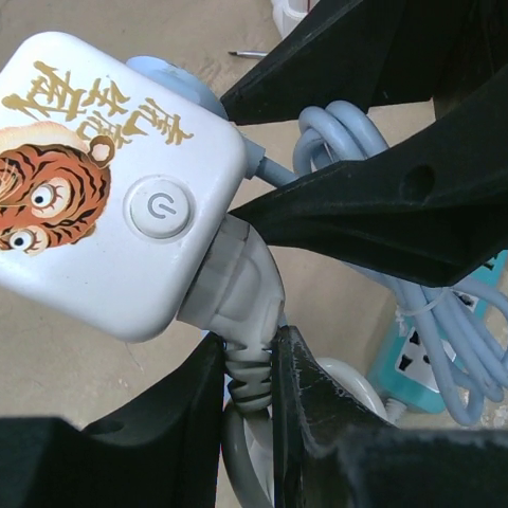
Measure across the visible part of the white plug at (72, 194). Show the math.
Actual span: about 5.5 cm
Opposite edges: (23, 294), (135, 71)
Apparent span = sqrt((135 - 23)^2 + (294 - 71)^2) = 250 px
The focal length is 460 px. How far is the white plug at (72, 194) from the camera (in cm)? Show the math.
Depth = focal length * actual span / apparent span = 460 * 5.5 / 250 = 10.1 cm
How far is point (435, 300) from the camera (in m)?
0.18
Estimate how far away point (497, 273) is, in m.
0.33
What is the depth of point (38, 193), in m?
0.09
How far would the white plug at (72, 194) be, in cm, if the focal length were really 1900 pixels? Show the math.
Depth = focal length * actual span / apparent span = 1900 * 5.5 / 250 = 41.8 cm
